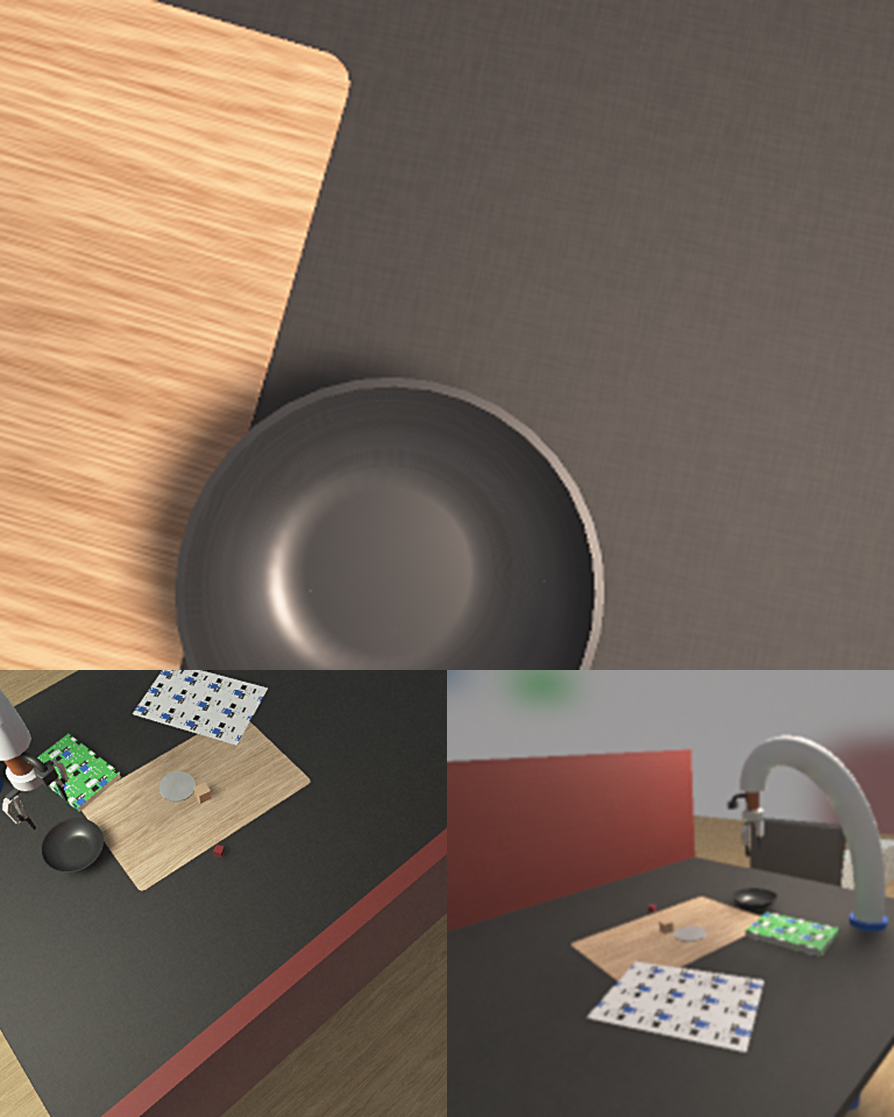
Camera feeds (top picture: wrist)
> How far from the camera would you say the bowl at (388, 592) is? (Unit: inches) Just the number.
11.2
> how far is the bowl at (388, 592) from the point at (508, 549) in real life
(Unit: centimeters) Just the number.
4.6
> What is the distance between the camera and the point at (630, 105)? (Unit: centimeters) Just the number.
30.7
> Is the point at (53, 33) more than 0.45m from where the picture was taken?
no
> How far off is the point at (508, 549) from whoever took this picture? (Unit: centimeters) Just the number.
28.6
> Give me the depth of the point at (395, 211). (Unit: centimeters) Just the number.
29.6
